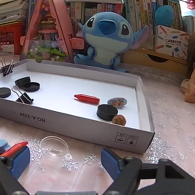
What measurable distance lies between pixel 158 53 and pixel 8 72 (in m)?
0.47

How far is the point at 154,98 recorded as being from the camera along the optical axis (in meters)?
0.36

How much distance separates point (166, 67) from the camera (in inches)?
20.24

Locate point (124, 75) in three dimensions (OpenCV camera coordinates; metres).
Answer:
(0.066, -0.053, 0.388)

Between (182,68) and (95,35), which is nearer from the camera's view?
(95,35)

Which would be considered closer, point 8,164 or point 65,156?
point 8,164

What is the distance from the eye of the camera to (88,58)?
451mm

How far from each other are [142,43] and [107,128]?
0.44 m

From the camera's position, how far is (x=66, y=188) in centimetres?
13.2

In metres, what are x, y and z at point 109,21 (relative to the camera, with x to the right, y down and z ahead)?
(0.039, -0.203, 0.399)

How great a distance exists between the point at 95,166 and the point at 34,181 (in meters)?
0.07

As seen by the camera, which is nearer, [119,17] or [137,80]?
[137,80]

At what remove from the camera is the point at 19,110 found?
19.3 centimetres

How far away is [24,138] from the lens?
18.0cm

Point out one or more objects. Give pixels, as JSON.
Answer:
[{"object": "clear lid", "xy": [55, 147]}]

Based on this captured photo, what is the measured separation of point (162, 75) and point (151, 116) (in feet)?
1.08

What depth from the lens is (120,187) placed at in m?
0.06

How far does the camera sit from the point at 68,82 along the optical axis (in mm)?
362
